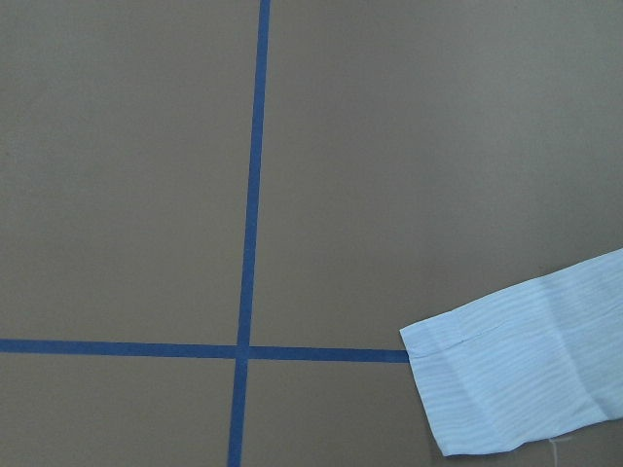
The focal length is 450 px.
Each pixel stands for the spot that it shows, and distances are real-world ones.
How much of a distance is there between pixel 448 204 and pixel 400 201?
44 mm

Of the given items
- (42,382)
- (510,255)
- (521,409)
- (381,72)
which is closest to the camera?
(42,382)

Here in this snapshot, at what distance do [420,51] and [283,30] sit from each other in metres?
0.137

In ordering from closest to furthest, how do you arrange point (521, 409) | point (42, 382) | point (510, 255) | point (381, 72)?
point (42, 382), point (521, 409), point (510, 255), point (381, 72)

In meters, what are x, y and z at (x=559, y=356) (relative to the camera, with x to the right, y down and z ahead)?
(0.208, 0.102, 0.381)

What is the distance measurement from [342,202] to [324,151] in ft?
0.171

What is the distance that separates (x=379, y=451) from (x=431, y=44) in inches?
15.09

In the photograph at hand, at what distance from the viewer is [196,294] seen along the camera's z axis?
0.369m

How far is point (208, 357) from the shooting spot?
0.356 metres

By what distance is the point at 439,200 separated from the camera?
0.412 metres

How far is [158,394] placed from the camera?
0.346m

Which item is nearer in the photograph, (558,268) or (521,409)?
(521,409)

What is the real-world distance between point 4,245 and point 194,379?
0.621ft

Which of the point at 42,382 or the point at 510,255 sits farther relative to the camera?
the point at 510,255

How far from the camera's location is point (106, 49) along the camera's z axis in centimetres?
42.2

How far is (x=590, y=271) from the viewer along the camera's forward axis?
405mm

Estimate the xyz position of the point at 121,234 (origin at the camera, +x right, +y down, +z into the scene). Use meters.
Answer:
(-0.158, -0.001, 0.376)

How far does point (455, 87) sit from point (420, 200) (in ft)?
0.421

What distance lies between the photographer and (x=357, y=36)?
452 mm

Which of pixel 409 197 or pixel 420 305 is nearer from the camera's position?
pixel 420 305

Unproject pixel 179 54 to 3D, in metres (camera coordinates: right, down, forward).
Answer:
(-0.125, -0.171, 0.427)

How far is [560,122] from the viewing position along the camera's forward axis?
447mm

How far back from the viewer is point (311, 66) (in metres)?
0.437
